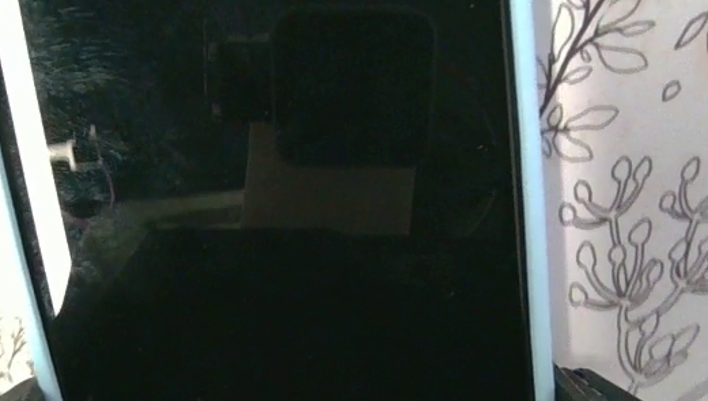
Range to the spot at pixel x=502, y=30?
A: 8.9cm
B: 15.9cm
A: 8.9cm
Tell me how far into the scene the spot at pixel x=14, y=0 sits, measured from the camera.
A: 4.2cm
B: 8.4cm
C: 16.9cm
B: 8.4cm
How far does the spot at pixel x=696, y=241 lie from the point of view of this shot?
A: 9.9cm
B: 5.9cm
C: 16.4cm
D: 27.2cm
A: 9.9cm
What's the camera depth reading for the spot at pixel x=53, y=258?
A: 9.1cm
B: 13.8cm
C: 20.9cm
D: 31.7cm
A: 9.1cm
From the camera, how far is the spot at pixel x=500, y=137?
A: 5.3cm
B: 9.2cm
B: 9.2cm
